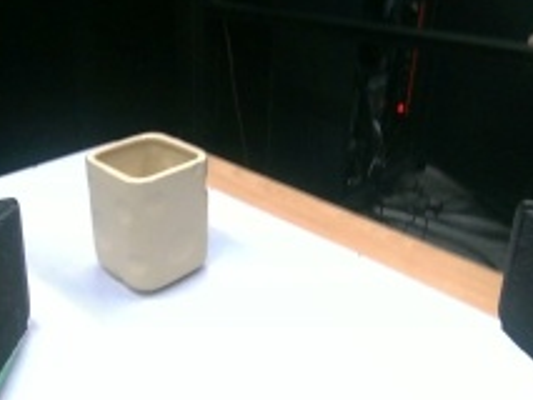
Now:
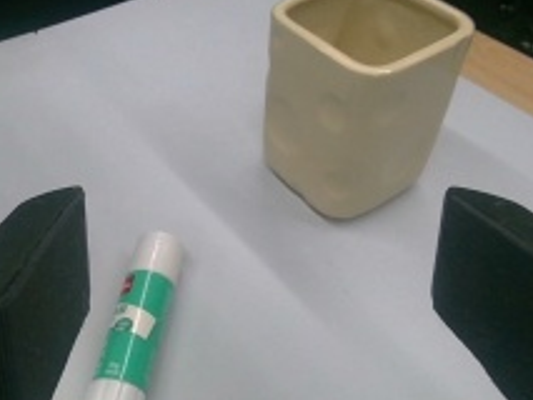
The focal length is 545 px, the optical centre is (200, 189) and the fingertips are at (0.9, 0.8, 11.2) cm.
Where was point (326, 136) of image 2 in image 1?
[122, 228]
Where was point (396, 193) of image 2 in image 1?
[188, 272]
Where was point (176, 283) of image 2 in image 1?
[23, 337]
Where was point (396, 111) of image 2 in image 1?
[160, 205]
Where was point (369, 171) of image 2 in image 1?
[155, 250]
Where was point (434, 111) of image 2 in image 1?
[195, 210]
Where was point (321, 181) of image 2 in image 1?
[127, 262]
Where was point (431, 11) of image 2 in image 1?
[184, 151]
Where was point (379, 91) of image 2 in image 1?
[144, 192]
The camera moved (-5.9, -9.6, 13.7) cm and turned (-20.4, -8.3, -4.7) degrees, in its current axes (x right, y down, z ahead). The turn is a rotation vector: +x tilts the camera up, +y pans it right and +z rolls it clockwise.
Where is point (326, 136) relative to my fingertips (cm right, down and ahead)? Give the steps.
In image 1: (122, 228)
Lens distortion: small
With the camera's turn undone = (122, 228) rotated by (20.4, 8.3, 4.7) degrees = (206, 27)
Disparity in x = 206 - 326 = -120 px
Pixels from centre = 206 - 200 = 6 px
Depth = (focal length * move right - pixels from centre * move ahead) / disparity = (545 * (-5.9) - 6 * 13.7) / (-120) = (-3215.5 - 82.2) / (-120) = -3297.7 / (-120) = 27.5 cm
Right of the camera = (x - centre x) * depth / focal length = (326 - 200) * 27.5 / 545 = 6.4 cm
Down from the camera = (y - centre y) * depth / focal length = (136 - 189) * 27.5 / 545 = -2.7 cm
Offset = (right, down, depth) - fingertips = (6.4, -2.7, 27.5) - (0.9, 0.8, 11.2) = (5.5, -3.5, 16.3) cm
Would the fingertips close on that exact spot? no
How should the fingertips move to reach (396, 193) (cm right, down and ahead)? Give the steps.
In image 1: (188, 272)
Lens distortion: small
With the camera's turn undone = (188, 272) rotated by (20.4, 8.3, 4.7) degrees = (270, 78)
Disparity in x = 270 - 396 = -126 px
Pixels from centre = 270 - 200 = 70 px
Depth = (focal length * move right - pixels from centre * move ahead) / disparity = (545 * (-5.9) - 70 * 13.7) / (-126) = (-3215.5 - 959) / (-126) = -4174.5 / (-126) = 33.1 cm
Right of the camera = (x - centre x) * depth / focal length = (396 - 200) * 33.1 / 545 = 11.9 cm
Down from the camera = (y - centre y) * depth / focal length = (193 - 189) * 33.1 / 545 = 0.2 cm
Offset = (right, down, depth) - fingertips = (11.9, 0.2, 33.1) - (0.9, 0.8, 11.2) = (11.0, -0.6, 21.9) cm
Would the fingertips close on that exact spot? no
